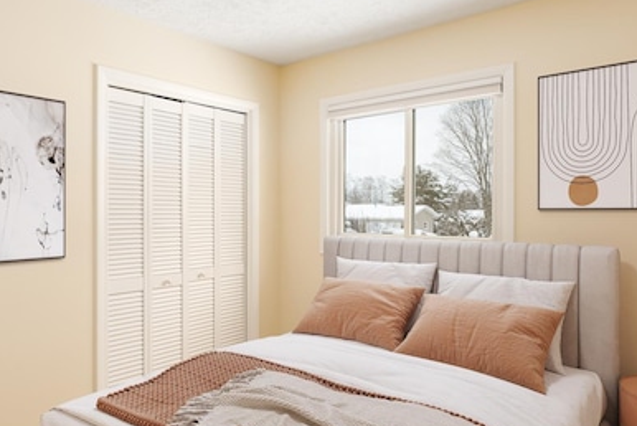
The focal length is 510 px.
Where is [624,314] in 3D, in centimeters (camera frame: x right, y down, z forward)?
(156, 53, 293)

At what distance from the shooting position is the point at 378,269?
328 cm

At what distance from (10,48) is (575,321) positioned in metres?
3.27

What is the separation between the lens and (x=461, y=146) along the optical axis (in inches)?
140

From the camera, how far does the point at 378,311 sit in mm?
2900

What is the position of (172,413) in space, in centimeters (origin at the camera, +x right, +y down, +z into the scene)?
(-53, 72, 176)

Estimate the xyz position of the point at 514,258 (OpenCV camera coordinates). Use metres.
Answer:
(1.07, 0.26, 3.06)

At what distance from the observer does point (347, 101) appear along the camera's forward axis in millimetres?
3927

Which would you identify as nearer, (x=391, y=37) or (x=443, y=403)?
(x=443, y=403)

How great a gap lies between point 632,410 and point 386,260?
4.82ft

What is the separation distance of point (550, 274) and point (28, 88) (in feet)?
9.79

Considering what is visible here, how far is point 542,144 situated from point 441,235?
2.74 ft

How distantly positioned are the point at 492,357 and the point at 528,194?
120 centimetres

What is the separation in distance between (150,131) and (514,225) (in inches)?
92.4

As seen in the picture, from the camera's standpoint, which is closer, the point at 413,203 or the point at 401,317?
the point at 401,317

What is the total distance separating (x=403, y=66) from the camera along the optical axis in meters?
3.68

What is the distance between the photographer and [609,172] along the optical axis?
298 cm

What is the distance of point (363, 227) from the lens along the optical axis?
13.0ft

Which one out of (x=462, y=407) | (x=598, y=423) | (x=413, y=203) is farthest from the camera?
(x=413, y=203)

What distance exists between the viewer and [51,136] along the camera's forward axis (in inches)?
105

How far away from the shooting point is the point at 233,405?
1.77 m

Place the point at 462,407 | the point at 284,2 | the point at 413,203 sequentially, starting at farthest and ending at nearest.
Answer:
the point at 413,203
the point at 284,2
the point at 462,407

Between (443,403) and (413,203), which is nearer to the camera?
(443,403)
